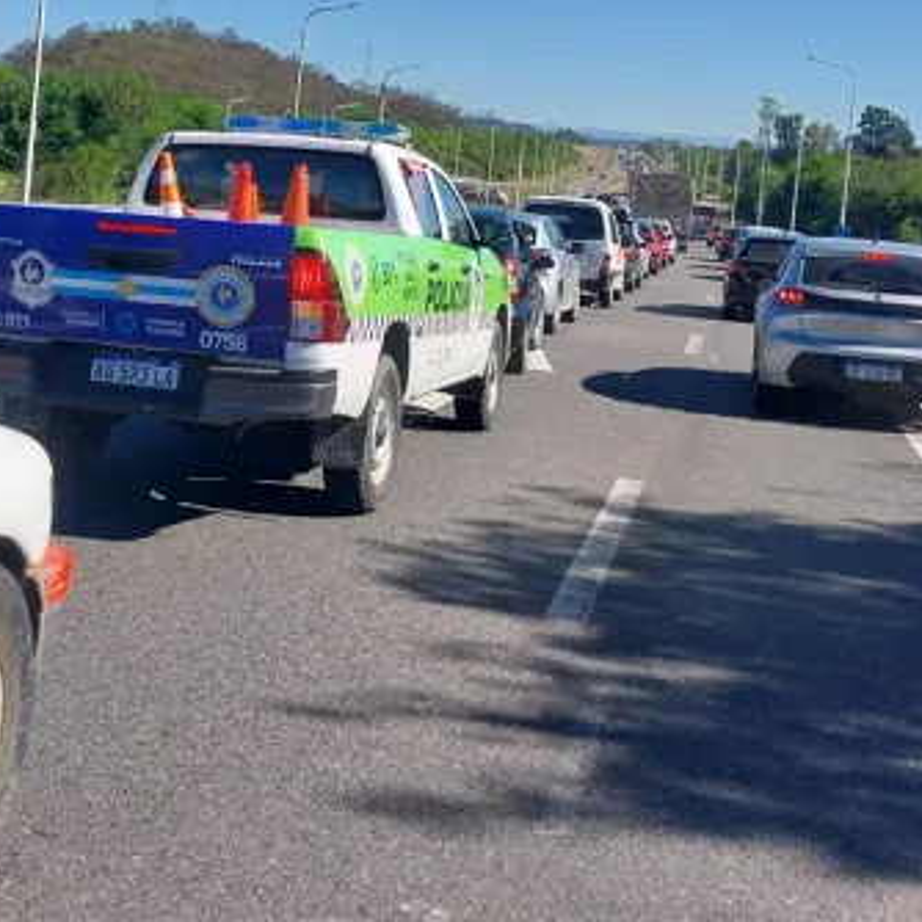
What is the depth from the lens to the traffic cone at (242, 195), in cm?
952.3
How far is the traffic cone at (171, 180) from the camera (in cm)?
1005.1
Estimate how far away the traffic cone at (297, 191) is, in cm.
930.5
